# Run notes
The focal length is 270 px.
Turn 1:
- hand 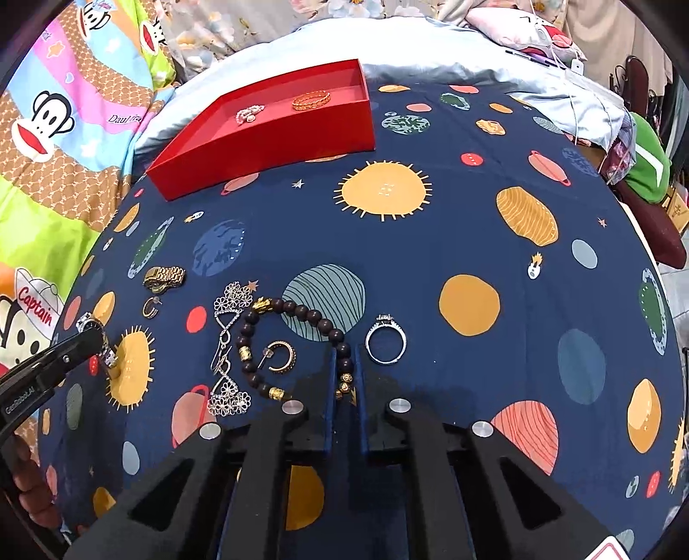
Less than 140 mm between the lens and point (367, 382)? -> yes
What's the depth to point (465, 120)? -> 232 mm
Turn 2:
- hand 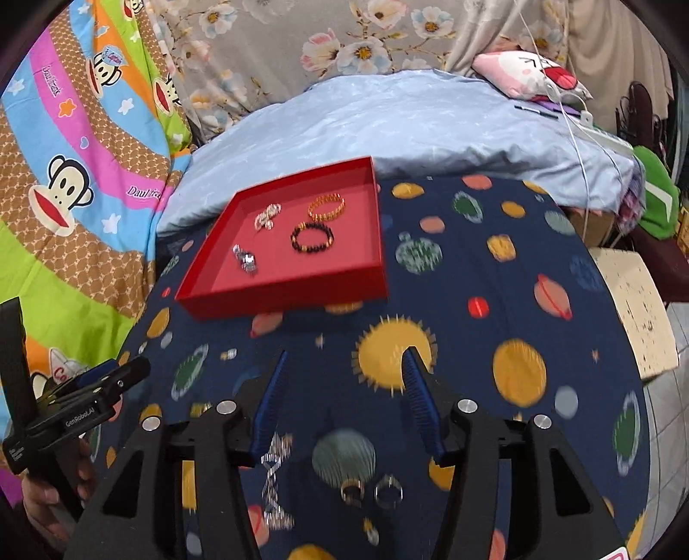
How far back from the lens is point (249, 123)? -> 854 mm
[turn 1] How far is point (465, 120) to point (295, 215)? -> 223 mm
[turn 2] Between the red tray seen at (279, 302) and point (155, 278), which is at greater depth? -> point (155, 278)
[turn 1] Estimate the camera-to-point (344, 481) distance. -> 97 mm
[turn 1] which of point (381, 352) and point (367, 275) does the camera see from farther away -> point (367, 275)
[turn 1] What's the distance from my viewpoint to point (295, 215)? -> 185 mm
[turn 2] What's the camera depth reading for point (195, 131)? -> 879 mm
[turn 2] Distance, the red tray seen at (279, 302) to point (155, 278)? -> 388 mm
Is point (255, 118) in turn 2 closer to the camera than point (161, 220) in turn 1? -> no
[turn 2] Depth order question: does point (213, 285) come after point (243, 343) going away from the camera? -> yes
